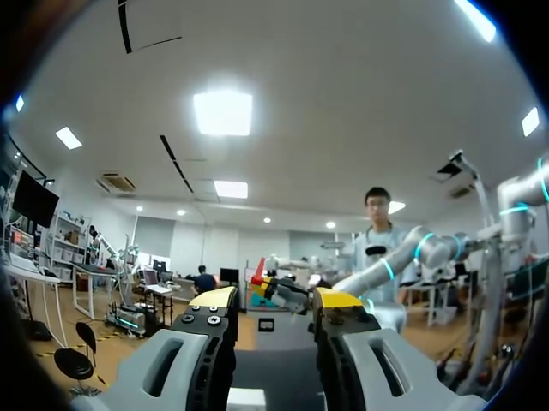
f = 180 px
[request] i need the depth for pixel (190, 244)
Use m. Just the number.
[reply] 5.1
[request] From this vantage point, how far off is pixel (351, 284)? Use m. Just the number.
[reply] 0.6
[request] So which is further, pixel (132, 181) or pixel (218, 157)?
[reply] pixel (132, 181)
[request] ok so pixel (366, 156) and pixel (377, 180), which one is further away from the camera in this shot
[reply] pixel (377, 180)
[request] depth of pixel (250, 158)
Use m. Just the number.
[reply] 2.5
